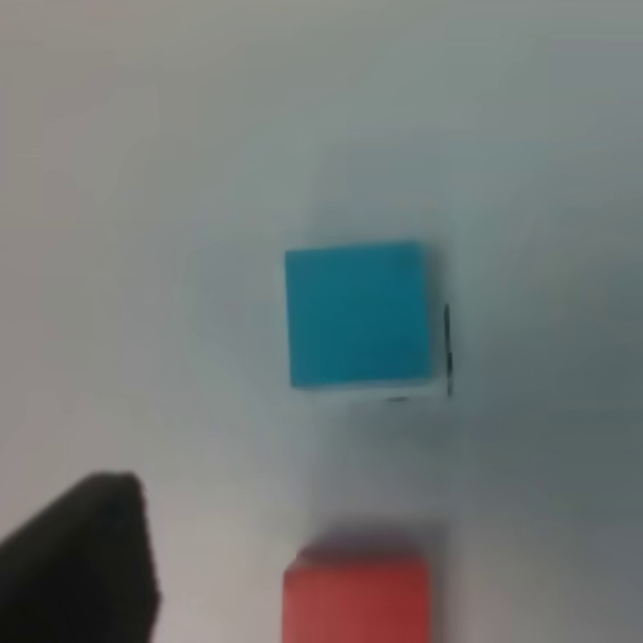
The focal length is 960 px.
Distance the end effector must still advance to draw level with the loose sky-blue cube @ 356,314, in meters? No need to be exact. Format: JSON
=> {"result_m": 0.15}
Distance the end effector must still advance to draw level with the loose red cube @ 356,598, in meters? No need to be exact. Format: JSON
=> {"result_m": 0.10}
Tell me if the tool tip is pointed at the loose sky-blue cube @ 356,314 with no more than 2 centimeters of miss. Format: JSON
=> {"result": false}
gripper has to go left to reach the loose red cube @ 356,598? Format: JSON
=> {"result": true}
